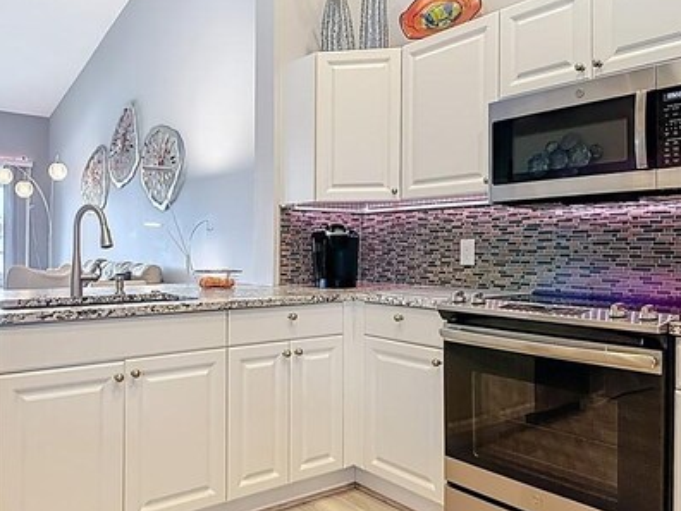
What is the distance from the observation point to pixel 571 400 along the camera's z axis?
2.05 meters

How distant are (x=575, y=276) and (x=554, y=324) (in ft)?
2.31

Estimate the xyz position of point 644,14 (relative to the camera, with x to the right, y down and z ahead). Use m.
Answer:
(0.96, -0.77, 2.16)

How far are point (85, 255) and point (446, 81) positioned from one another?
237 inches

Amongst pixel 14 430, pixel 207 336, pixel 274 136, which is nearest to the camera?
pixel 14 430

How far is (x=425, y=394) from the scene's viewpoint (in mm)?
2516

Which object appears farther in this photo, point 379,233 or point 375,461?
point 379,233

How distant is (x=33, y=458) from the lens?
193 centimetres

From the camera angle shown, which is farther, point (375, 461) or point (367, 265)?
point (367, 265)

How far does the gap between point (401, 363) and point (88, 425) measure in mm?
1202

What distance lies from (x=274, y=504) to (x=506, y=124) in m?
1.74

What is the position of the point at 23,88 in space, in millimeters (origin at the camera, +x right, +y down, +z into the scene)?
(-4053, -2133, 7872)

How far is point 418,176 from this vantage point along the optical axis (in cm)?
285

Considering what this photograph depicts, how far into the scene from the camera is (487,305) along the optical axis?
2.28 m

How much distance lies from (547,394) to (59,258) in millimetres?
7842

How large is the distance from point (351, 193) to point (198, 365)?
1.10 m

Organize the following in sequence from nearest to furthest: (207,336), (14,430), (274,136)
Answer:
(14,430) → (207,336) → (274,136)

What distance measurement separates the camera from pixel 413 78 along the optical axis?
2.86 metres

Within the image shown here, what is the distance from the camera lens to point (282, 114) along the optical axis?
3.15 m

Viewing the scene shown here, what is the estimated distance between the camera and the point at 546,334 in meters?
2.09

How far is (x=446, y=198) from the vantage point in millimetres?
2818

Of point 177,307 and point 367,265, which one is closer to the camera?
point 177,307

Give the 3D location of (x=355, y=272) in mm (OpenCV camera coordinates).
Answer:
(65, 82, 3160)
